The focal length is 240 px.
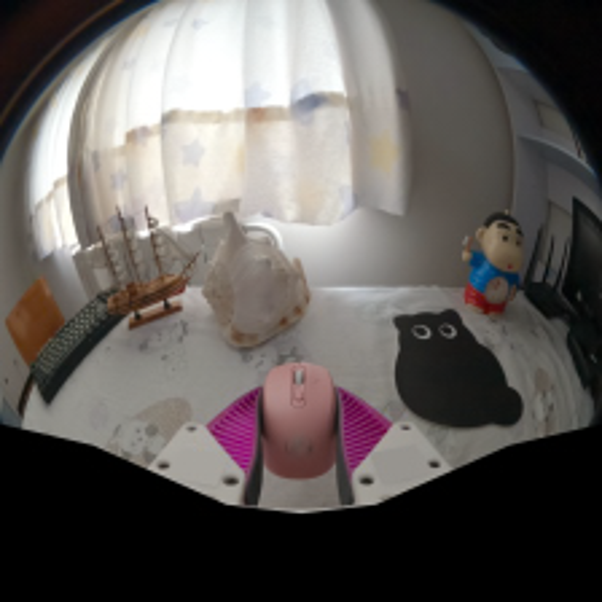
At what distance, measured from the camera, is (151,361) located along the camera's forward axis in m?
0.325

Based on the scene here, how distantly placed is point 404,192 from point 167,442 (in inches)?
27.26

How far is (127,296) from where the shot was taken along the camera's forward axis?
35.8cm

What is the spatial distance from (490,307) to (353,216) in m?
0.455

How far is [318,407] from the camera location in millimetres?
114

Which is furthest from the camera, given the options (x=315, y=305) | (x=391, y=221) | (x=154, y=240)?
(x=391, y=221)

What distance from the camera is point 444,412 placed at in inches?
9.53

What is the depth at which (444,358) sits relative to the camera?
321 mm

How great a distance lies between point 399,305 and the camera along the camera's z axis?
1.464 feet

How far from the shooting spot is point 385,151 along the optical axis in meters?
0.482

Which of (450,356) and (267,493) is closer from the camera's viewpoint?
(267,493)

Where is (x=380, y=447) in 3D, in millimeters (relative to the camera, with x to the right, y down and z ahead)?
(33, 61, 80)

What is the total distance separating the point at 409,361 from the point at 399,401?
3.03 inches

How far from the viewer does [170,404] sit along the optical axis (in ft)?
0.867

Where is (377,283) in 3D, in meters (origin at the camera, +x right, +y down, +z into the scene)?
(0.258, -0.056, 0.766)

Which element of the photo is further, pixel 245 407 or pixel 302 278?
pixel 302 278

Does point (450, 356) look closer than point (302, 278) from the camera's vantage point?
Yes

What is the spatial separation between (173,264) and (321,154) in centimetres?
38.4

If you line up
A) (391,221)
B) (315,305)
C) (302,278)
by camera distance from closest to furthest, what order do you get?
(315,305) → (302,278) → (391,221)

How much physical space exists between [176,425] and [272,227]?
582 millimetres

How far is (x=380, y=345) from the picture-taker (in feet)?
1.181

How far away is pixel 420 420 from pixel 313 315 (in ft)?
0.857

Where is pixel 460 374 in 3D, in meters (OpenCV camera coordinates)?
(0.248, 0.116, 0.289)
